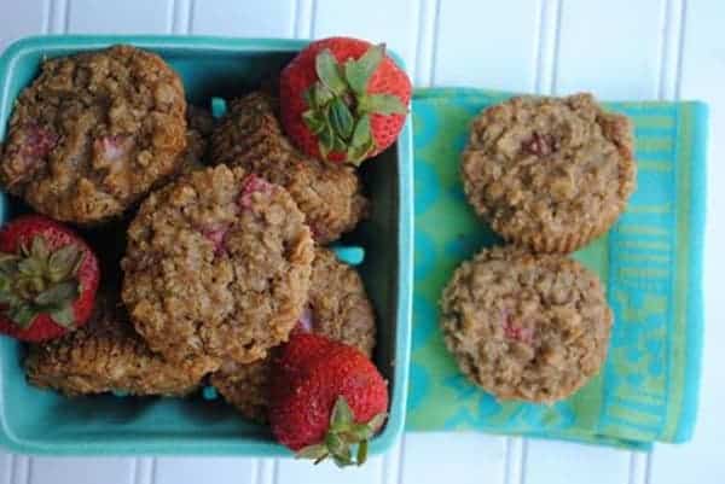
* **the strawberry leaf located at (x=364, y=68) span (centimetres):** 1.9
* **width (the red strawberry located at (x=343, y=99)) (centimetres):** 4.6
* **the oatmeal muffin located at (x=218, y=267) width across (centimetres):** 7.0
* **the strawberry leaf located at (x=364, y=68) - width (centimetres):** 1.0
